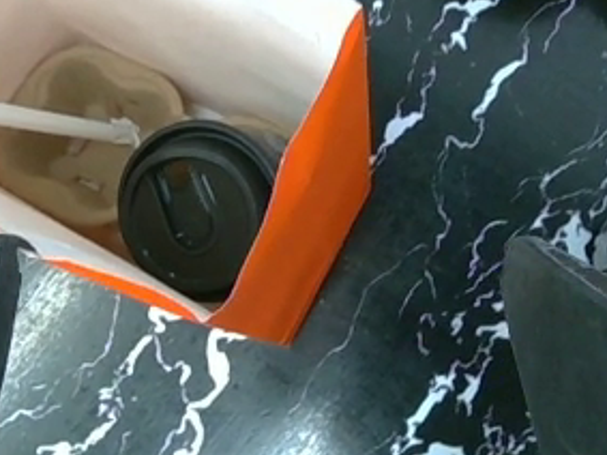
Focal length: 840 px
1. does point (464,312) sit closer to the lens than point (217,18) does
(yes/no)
no
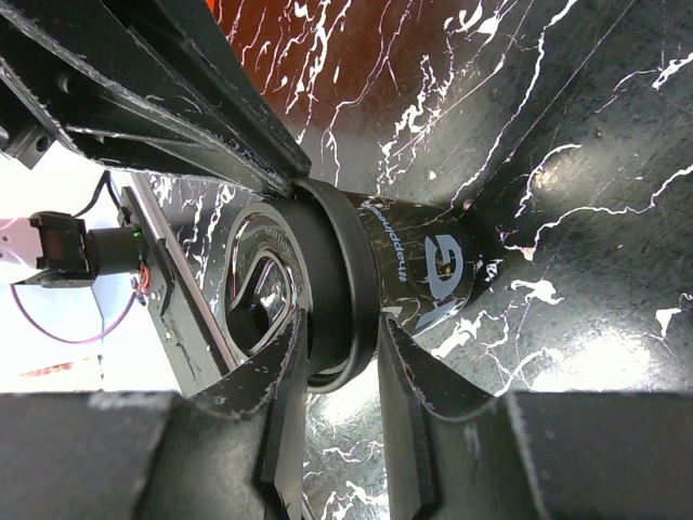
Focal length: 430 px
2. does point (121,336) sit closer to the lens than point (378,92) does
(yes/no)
no
